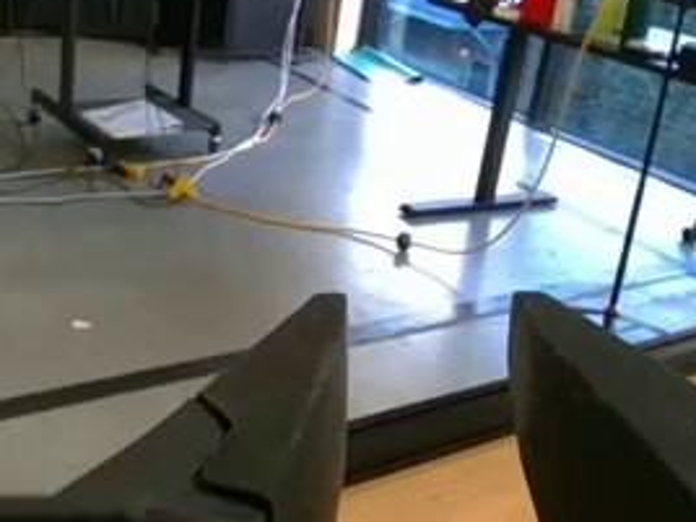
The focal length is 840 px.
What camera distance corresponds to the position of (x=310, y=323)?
94 mm

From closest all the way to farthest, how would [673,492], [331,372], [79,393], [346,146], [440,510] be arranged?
[673,492] < [331,372] < [440,510] < [79,393] < [346,146]

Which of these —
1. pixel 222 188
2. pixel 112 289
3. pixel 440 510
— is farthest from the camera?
pixel 222 188

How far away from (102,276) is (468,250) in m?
1.192

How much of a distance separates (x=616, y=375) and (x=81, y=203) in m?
2.816

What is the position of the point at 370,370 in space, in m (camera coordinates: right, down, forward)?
(0.052, 0.264, 2.105)

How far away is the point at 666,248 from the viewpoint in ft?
10.048

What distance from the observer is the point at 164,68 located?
13.147 feet

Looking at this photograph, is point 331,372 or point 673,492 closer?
point 673,492

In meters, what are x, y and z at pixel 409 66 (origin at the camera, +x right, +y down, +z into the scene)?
(0.342, -1.109, 4.702)

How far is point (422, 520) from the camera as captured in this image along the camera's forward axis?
1.197 feet

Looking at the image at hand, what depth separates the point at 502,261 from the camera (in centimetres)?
277.7

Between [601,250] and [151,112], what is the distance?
5.920 ft

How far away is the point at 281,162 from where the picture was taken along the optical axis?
331.0 centimetres

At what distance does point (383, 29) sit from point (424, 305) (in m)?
2.785

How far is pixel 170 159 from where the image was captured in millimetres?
3167

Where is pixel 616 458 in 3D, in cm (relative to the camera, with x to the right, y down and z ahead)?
(2.3, 1.7, 7.3)

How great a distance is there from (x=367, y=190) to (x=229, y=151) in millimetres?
593

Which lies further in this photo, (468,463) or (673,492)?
(468,463)

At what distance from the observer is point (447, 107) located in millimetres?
4444

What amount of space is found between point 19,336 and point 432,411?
181.8 cm

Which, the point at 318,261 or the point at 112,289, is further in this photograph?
the point at 318,261

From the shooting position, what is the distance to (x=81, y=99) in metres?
3.396
